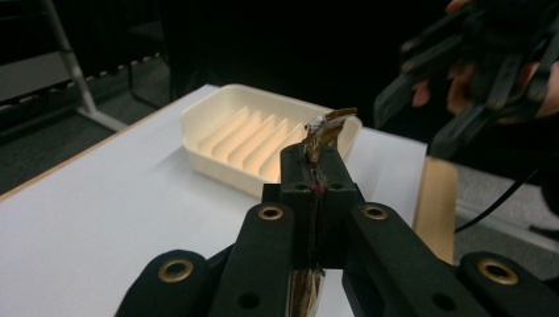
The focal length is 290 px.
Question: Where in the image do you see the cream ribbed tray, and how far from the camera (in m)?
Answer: column 231, row 132, 0.42 metres

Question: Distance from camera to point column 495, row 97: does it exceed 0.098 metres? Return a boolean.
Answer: True

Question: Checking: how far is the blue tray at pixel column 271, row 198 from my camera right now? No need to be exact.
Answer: Blue tray not found

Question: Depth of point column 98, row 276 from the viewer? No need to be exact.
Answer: Approximately 0.30 metres

